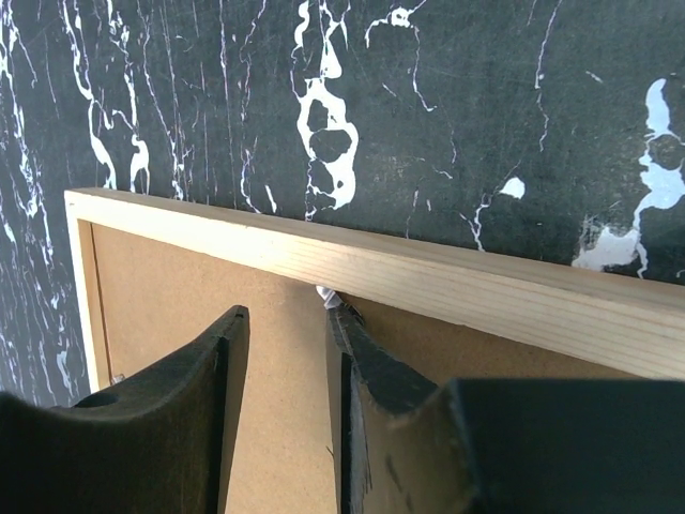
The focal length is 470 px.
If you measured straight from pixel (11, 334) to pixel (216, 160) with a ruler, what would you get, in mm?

426 mm

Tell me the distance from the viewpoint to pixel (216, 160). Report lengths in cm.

19.5 cm

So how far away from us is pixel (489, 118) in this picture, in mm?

122 mm

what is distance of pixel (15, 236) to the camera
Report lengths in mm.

394 mm

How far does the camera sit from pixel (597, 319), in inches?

4.0 in

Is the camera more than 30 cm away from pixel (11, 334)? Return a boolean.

True

